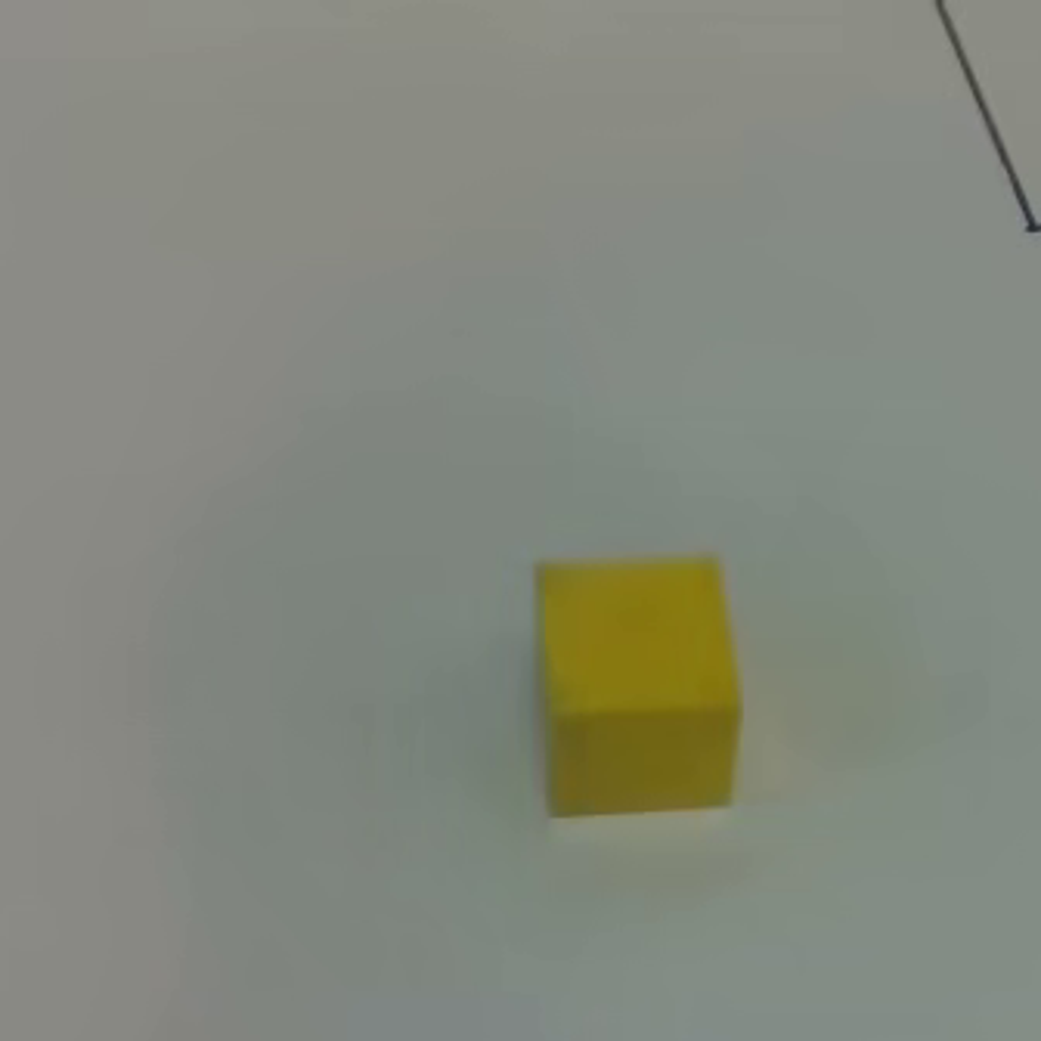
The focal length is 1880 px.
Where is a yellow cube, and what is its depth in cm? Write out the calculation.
Position in the image: (642, 711)
Opposite edges: (633, 560), (646, 811)
Size in pixels = √((646 - 633)² + (811 - 560)²) = 251 px
True size ≈ 5.3 cm
Depth = focal length × true size / size in pixels = 1880 × 5.3 / 251 = 39.7 cm
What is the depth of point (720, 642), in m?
0.38
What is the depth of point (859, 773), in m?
0.41
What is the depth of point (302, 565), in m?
0.43
